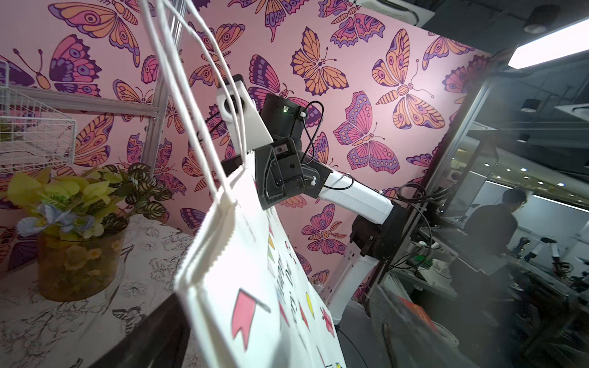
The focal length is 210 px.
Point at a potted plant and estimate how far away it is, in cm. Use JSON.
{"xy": [78, 220], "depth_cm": 43.7}
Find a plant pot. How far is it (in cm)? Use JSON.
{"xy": [78, 266], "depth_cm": 46.2}
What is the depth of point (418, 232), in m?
0.723
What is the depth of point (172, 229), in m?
0.826
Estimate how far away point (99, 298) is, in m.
0.508
